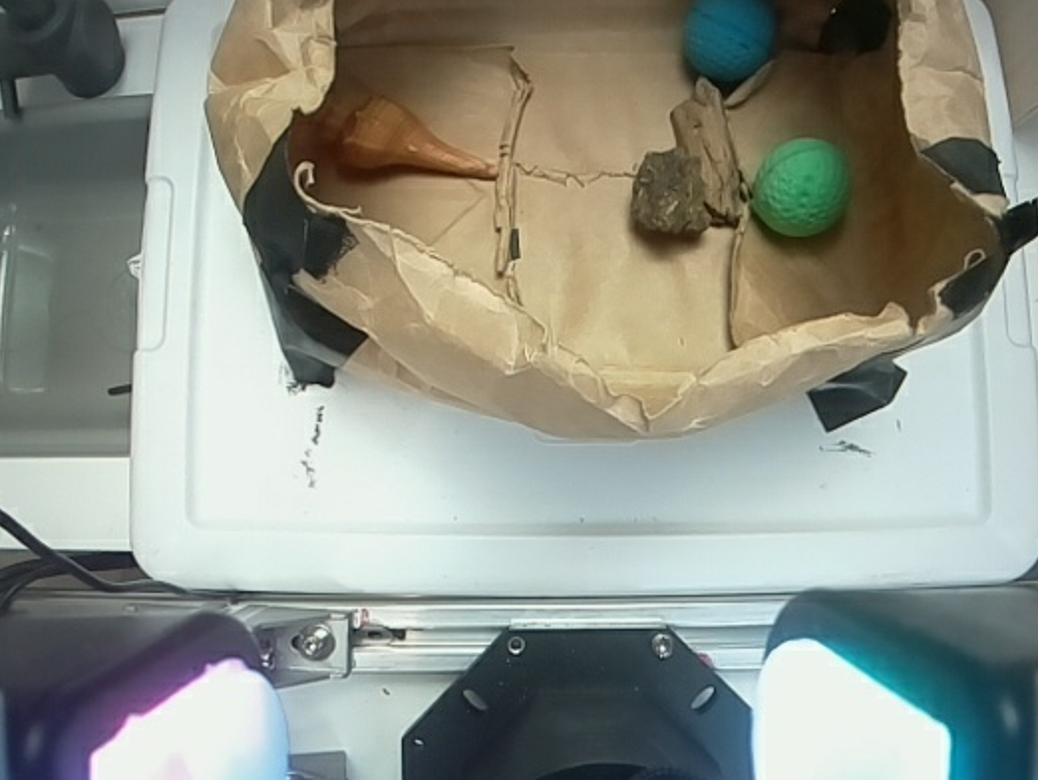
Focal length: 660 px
Query: In terms of the image's left and right, which way does the green ball located at [802, 190] go to reach the grey sink located at [12, 293]?
Result: left
Query: If the white platform located at [488, 490] were picked up and set down at the grey sink located at [12, 293], which way would it have moved across the image: left or right?
Result: left
Query: Is the width of the green ball located at [802, 190] under 70 millimeters?
Result: yep
Query: To head to the green ball located at [802, 190], should the white platform located at [488, 490] move down or up in the image?
Result: up
Query: For the white platform located at [488, 490] to reach the grey sink located at [12, 293], which vertical direction in the image does it need to move?
Result: up
